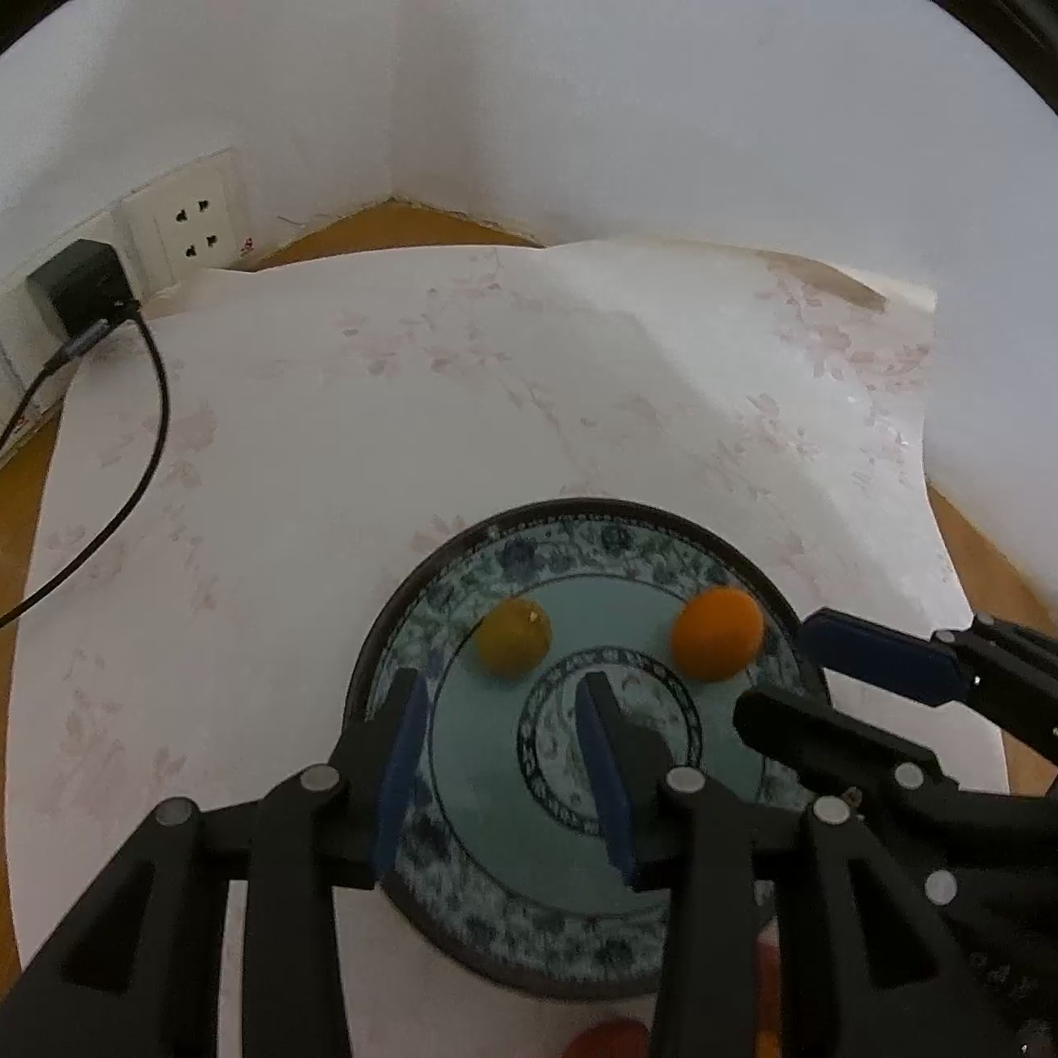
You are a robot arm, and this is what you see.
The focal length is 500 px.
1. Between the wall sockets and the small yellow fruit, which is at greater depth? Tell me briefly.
the wall sockets
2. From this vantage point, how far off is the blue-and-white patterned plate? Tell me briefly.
18.6 cm, roughly.
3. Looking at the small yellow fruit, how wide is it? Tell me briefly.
About 2.8 cm across.
